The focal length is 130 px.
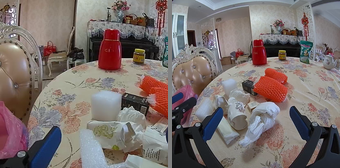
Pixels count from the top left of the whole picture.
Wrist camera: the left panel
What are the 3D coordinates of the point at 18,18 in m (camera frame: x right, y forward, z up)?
(-2.246, 3.340, 2.099)

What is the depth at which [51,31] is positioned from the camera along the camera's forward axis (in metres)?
3.73

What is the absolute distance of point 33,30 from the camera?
362.2 cm

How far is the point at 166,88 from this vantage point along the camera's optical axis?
37.6 centimetres

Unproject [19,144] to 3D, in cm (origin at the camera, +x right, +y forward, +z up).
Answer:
(-13.2, 20.1, -10.9)

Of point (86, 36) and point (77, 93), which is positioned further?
point (86, 36)

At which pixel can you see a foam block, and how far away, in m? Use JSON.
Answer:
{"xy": [106, 105], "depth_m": 0.282}

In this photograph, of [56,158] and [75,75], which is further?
[75,75]

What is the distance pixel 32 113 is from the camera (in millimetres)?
353

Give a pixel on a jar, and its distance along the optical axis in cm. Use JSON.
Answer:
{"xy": [138, 56], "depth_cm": 83.4}

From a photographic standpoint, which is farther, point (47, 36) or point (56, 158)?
point (47, 36)

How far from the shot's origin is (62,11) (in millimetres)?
3509

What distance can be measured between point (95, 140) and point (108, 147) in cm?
3.7

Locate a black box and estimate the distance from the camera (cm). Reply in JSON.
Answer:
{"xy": [135, 102], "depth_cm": 32.2}

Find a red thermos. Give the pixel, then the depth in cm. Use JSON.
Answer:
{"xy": [110, 53], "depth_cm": 68.2}

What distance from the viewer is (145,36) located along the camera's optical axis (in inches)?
97.07

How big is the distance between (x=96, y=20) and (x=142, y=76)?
2135 millimetres

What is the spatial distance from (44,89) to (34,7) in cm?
407.1

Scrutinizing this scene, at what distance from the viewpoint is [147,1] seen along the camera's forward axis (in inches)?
96.32

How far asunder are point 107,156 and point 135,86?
1.177 ft

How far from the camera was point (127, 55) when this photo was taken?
8.147 feet
